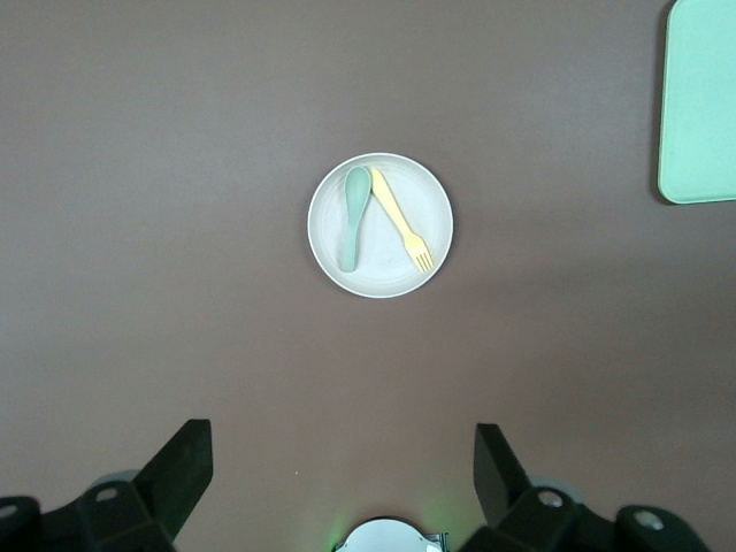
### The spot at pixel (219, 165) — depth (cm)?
Close to 62.4 centimetres.

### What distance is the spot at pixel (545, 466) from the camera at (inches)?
I'd estimate 27.7 inches.

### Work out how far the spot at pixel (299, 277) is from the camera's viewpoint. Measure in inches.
It's 25.8 inches away.

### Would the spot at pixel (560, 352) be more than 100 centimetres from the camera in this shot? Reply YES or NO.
NO

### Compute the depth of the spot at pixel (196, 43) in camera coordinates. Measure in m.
0.591 metres or so.

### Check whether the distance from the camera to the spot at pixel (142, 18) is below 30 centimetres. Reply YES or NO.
NO

